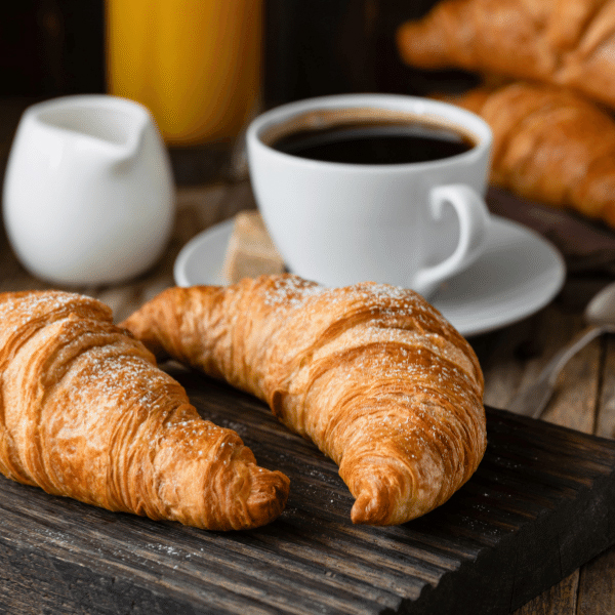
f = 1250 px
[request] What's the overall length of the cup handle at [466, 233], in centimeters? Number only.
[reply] 4
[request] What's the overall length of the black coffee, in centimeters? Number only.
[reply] 8
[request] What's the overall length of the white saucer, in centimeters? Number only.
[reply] 15
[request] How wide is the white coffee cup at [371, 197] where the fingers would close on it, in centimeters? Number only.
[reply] 9
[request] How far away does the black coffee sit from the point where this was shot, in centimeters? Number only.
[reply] 51
